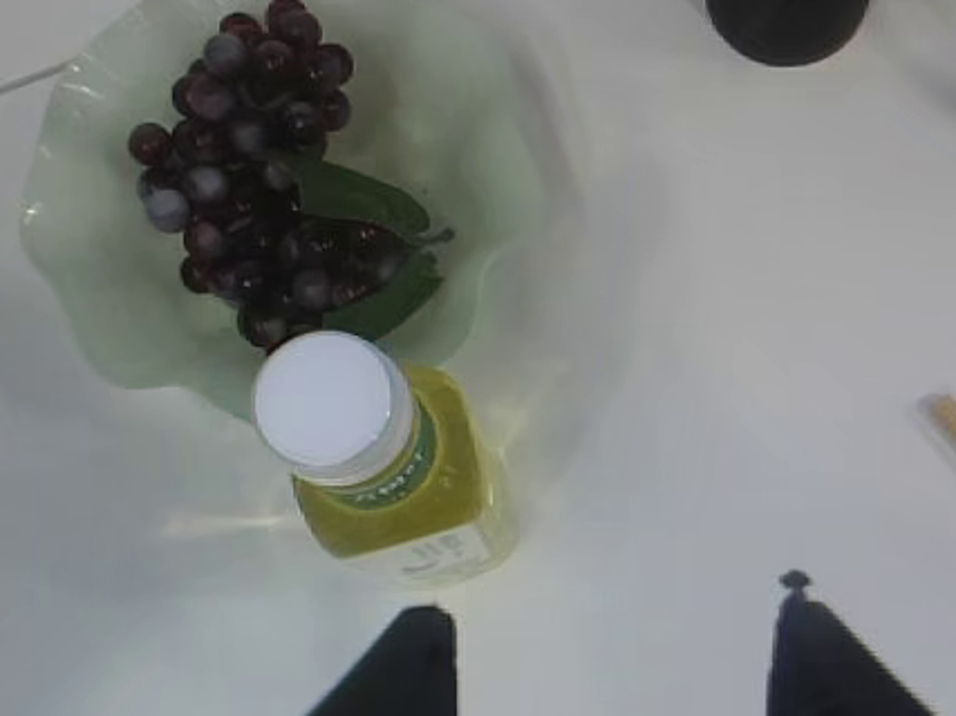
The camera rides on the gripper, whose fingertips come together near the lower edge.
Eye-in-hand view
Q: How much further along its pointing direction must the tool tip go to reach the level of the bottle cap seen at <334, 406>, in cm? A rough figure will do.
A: 17 cm
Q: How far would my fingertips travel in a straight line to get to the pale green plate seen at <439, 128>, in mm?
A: 438 mm
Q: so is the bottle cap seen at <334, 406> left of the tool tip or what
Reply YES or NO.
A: YES
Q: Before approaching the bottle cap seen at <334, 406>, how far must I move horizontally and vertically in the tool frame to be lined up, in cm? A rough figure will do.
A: left by 7 cm and down by 4 cm
